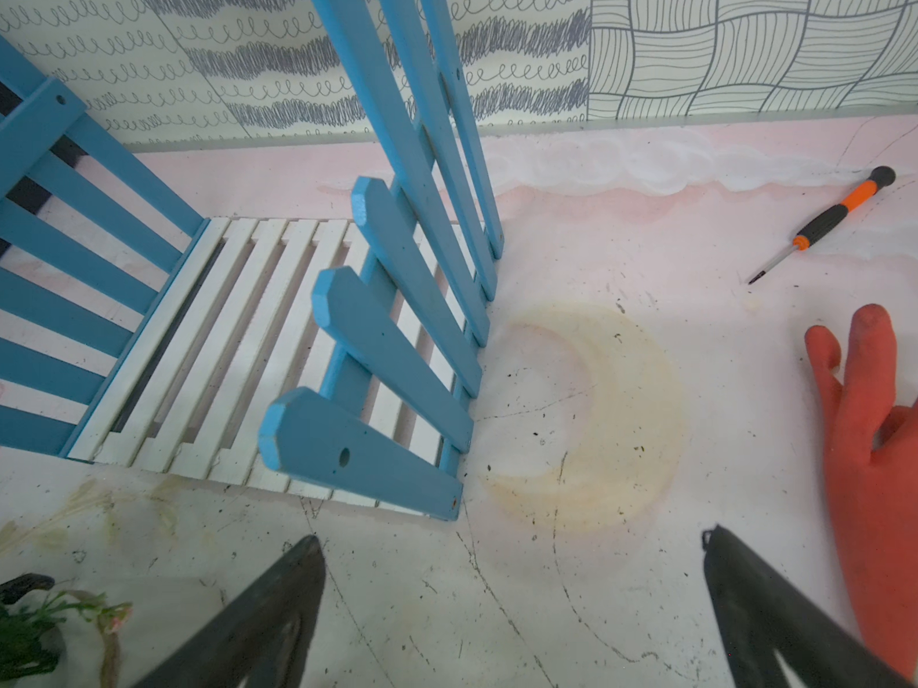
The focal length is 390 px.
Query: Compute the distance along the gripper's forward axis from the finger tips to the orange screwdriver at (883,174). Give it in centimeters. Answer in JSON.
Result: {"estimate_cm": 25.0}
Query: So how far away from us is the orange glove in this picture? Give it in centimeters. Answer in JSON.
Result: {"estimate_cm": 19.1}
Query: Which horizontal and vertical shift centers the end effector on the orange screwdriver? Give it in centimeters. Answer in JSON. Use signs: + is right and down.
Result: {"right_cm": 27.9, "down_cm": -5.7}
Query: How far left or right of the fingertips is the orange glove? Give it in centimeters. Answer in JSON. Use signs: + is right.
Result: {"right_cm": 19.2}
